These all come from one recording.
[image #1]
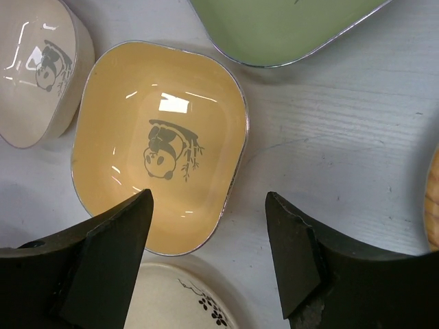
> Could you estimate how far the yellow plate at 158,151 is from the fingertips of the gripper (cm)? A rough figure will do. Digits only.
10
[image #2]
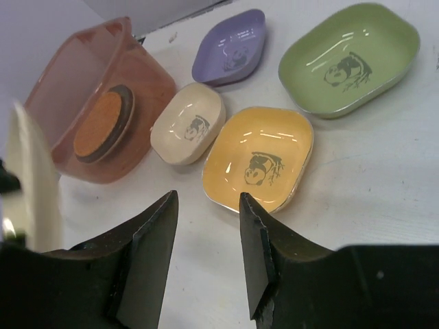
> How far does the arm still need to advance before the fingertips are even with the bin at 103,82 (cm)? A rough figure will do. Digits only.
28
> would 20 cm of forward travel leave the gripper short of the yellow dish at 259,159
no
